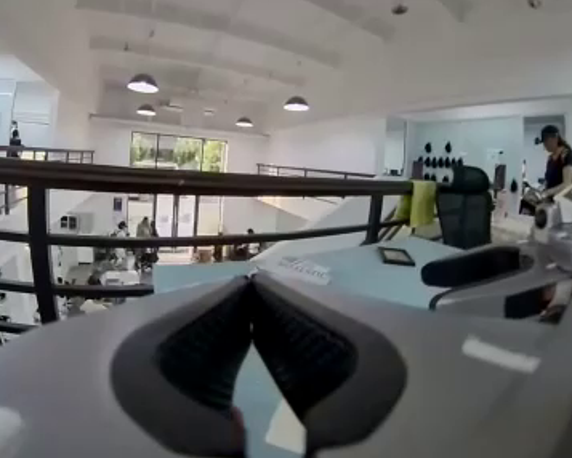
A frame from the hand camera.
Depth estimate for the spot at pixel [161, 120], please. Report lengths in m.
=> 5.192 m
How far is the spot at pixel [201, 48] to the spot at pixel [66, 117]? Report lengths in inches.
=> 129.7 in
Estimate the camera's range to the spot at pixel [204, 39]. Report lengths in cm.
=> 352.1 cm
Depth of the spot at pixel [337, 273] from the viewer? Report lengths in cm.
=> 75.2 cm
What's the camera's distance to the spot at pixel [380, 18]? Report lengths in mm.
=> 3043 mm
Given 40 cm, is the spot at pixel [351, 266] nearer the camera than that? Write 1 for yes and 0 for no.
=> 0
